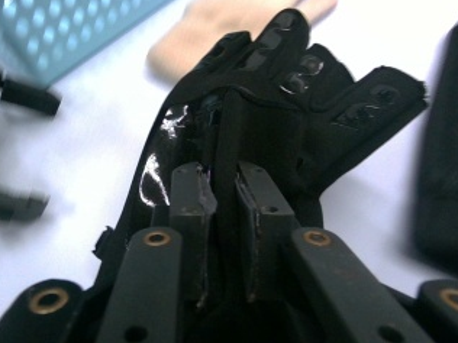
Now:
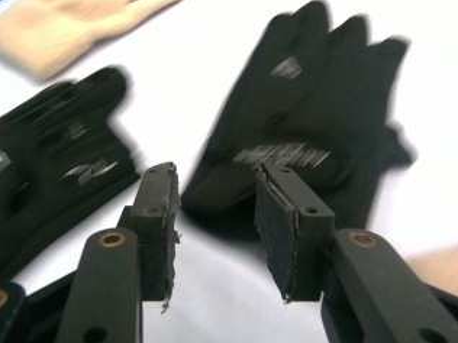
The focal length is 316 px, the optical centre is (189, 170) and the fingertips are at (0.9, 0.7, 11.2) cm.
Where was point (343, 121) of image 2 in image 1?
out of view
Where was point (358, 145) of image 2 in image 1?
out of view
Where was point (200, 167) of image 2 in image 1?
[422, 200]
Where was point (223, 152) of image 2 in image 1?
[451, 184]
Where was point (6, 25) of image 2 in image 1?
[171, 47]
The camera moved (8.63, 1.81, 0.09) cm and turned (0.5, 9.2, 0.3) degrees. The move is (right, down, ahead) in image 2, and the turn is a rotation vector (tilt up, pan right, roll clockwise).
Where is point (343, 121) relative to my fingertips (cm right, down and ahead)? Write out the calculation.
Match in image 1: out of view, so can't triangulate
Estimated depth ≈ 17.3 cm
Right of the camera = (x - centre x) × depth / focal length = (343 - 189) × 17.3 / 316 = 8.4 cm
Down from the camera = (y - centre y) × depth / focal length = (121 - 170) × 17.3 / 316 = -2.7 cm
Offset = (right, down, depth) - fingertips = (8.4, -2.7, 17.3) - (0.9, 0.7, 11.2) = (7.5, -3.4, 6.1) cm
If I closed now, would that point be between the fingertips? no
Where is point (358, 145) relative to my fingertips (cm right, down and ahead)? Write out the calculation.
Match in image 1: out of view, so can't triangulate
Estimated depth ≈ 16.4 cm
Right of the camera = (x - centre x) × depth / focal length = (358 - 189) × 16.4 / 316 = 8.8 cm
Down from the camera = (y - centre y) × depth / focal length = (145 - 170) × 16.4 / 316 = -1.3 cm
Offset = (right, down, depth) - fingertips = (8.8, -1.3, 16.4) - (0.9, 0.7, 11.2) = (7.9, -2.0, 5.2) cm
If I closed now, would that point be between the fingertips? no
